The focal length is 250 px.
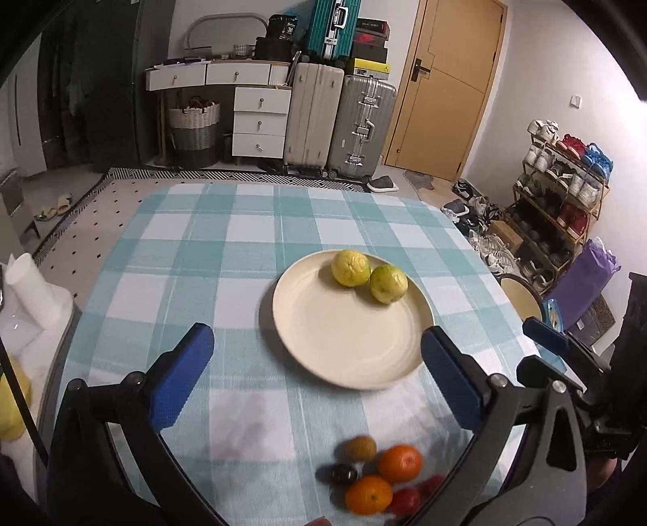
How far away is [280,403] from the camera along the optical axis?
240 mm

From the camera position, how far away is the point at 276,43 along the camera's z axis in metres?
1.301

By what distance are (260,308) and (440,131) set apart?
109.02 inches

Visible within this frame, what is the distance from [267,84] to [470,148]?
2334 mm

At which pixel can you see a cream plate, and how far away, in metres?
(344, 347), 0.310 metres

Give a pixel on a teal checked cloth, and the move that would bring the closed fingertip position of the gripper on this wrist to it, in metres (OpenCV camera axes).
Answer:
[201,251], offset (-0.198, -0.038, 0.265)

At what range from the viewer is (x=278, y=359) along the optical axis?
11.11 inches

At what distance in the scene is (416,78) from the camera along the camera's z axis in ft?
6.089

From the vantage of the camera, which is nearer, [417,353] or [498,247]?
[417,353]

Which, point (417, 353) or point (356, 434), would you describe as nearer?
point (356, 434)

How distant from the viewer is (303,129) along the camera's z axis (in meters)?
1.705

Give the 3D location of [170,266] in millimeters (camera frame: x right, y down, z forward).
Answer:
(-240, 21, 357)

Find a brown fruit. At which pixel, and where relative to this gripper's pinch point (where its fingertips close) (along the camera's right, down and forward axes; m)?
(361, 448), offset (0.044, 0.160, 0.058)

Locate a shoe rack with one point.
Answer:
[562,194]

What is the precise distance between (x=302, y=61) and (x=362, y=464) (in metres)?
2.002

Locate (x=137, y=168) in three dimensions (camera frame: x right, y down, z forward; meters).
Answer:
(-1.579, -0.747, 1.669)

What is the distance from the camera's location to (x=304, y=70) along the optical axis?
1.390m

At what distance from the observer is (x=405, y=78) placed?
6.104 feet

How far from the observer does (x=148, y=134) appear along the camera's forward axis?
5.147ft

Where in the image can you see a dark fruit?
(343, 474)

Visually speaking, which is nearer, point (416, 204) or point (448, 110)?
point (416, 204)

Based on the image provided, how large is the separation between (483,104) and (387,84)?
59.11 inches
